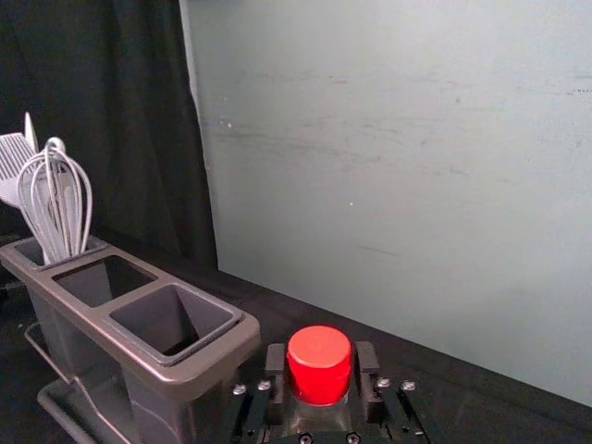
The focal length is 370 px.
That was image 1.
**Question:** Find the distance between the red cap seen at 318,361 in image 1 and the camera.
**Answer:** Around 14.6 centimeters.

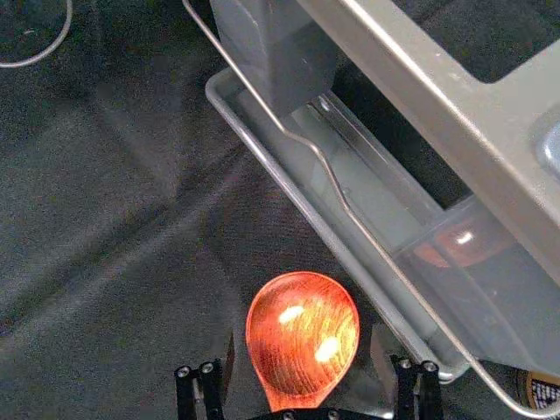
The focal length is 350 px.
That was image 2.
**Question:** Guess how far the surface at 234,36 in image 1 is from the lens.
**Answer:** Around 78.2 centimeters.

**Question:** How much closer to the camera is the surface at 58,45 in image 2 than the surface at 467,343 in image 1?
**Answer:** 44.8 centimeters.

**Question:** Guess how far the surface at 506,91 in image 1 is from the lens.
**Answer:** Around 54.3 centimeters.

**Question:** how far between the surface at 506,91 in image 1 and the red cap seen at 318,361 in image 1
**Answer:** Around 56.3 centimeters.

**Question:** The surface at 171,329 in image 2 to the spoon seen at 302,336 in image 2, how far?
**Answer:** Around 7.8 centimeters.

